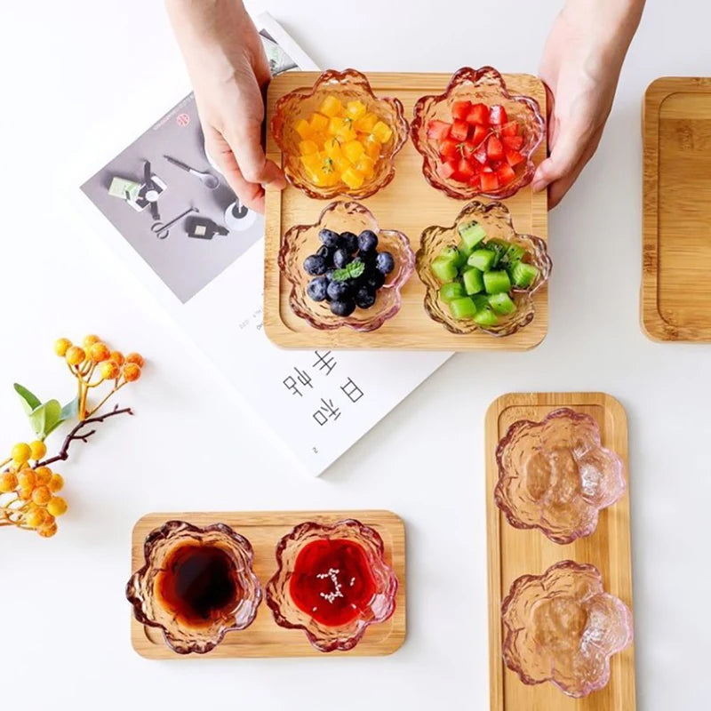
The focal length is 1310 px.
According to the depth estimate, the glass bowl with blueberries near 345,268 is 33.3 inches from the camera.
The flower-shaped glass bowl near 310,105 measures 3.5 inches across.
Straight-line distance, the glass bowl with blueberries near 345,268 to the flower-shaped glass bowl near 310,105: 4.7 inches.
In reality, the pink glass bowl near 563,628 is 3.6 inches wide.
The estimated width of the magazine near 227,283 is 8.2 inches.
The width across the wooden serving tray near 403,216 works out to 8.5 inches.
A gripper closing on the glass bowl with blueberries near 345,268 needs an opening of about 3.4 inches.
